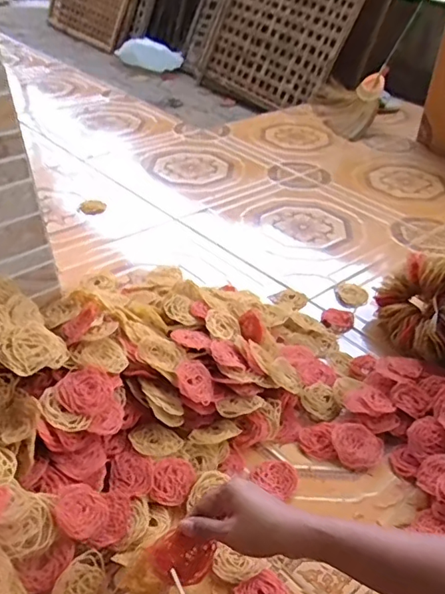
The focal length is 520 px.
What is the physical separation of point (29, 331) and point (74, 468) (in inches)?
6.39

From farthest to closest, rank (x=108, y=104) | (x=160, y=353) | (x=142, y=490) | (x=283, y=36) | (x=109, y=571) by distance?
(x=283, y=36) → (x=108, y=104) → (x=160, y=353) → (x=142, y=490) → (x=109, y=571)

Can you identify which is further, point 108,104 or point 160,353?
point 108,104

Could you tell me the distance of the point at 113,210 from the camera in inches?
50.40

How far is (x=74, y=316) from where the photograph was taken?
690mm

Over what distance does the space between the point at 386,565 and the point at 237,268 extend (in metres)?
0.725

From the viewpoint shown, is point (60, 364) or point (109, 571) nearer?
point (109, 571)

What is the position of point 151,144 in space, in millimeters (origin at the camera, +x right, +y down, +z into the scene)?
(-196, -427, 1613)

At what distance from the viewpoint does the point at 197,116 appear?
216.1 centimetres

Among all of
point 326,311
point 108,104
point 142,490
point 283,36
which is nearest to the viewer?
point 142,490

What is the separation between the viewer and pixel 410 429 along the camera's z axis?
0.674 metres

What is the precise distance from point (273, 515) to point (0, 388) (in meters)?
0.335

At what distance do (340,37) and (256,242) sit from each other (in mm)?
1199

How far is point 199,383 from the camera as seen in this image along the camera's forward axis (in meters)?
0.687

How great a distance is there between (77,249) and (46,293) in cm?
37.5

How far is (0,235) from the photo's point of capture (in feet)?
2.169

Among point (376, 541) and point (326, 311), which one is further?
point (326, 311)

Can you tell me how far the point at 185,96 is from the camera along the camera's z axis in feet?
7.639

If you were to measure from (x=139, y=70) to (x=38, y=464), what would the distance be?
7.827 ft

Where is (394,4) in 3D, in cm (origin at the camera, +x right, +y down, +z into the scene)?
(65.8, -108.8, 211.4)

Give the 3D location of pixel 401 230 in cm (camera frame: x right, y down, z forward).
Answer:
(40.5, -14.8, 118.6)

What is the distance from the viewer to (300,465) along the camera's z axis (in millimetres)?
655

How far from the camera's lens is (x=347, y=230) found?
120.8 cm
